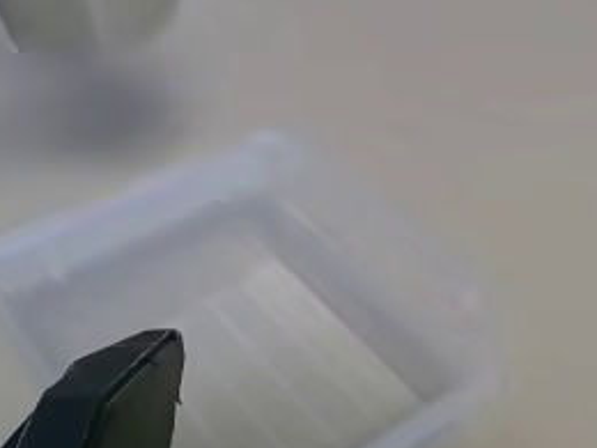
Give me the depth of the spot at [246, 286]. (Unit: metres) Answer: 0.293 m
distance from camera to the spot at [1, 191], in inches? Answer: 13.6 in
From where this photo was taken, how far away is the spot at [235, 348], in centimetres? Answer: 27.3 cm
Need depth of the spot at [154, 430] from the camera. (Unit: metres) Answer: 0.112 m
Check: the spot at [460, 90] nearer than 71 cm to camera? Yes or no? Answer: Yes
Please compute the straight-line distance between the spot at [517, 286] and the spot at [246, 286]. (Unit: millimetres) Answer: 87 mm
